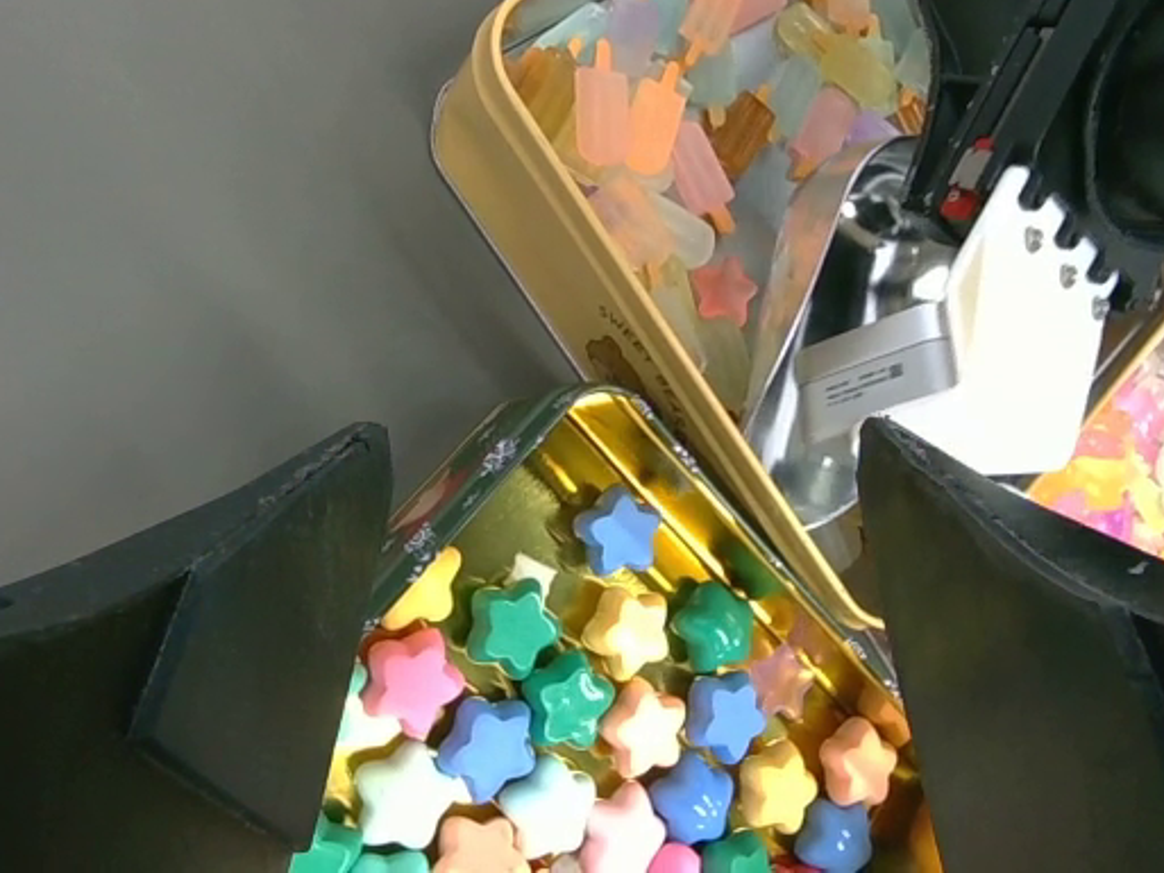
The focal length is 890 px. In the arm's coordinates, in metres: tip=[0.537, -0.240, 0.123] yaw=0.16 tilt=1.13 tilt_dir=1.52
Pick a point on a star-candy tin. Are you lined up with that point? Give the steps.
Star-candy tin: pixel (488, 445)
Where the gripper would land if it went straight down: (538, 461)
Gap right in the image ≈ -0.005 m
Gap up in the image ≈ 0.005 m
Image right, in the arm's axes = (cos(yaw), sin(yaw)) = (cos(0.16), sin(0.16)) = (0.987, 0.159)
Image up, in the arm's axes = (-sin(yaw), cos(yaw)) = (-0.159, 0.987)
Move = gap right * image right + gap up * image up = -0.005 * (0.987, 0.159) + 0.005 * (-0.159, 0.987) = (-0.006, 0.004) m
New position = tip + move = (0.537, -0.240) + (-0.006, 0.004) = (0.531, -0.236) m
Length of the move = sqrt((-0.006)^2 + 0.004^2) = 0.007 m
Lined up (within 0.02 m)? 0.007 < 0.02, so yes
